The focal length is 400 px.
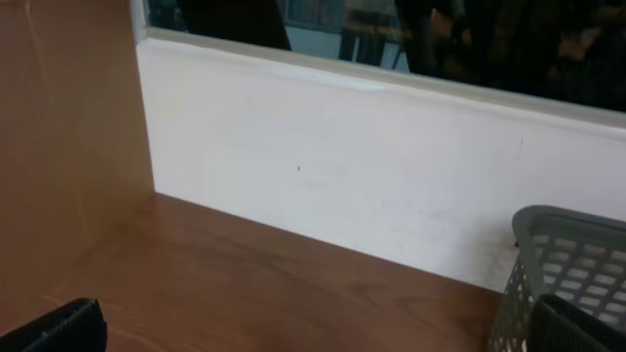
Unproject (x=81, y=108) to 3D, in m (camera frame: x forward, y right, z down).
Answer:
(0.656, -0.396, -0.116)

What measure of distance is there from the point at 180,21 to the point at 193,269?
48.7 cm

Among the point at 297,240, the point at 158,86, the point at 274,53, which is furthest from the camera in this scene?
the point at 297,240

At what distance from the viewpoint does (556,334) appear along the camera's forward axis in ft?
0.278

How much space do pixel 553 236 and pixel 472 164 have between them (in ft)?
0.550

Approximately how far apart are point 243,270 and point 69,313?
0.707 metres

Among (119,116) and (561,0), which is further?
(119,116)

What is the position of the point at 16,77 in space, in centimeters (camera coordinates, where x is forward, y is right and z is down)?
(53.3, -41.7, -13.8)

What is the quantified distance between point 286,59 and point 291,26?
0.061 meters

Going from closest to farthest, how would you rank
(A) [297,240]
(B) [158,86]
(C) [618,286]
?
(C) [618,286]
(B) [158,86]
(A) [297,240]

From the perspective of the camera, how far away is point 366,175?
2.456 ft

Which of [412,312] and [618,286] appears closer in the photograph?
[618,286]

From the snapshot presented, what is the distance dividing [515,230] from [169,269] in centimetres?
59.3

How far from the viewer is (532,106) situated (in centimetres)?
62.4

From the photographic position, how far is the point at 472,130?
64.9cm

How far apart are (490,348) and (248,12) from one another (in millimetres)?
697

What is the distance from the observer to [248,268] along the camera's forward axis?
774 millimetres

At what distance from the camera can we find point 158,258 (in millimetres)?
769

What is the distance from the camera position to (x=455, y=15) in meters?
0.631

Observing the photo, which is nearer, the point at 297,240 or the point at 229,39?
the point at 229,39

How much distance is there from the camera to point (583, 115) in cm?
61.6

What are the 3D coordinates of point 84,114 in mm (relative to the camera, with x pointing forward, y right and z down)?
(668, -397, -107)

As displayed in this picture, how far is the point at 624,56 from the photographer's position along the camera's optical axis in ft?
1.963
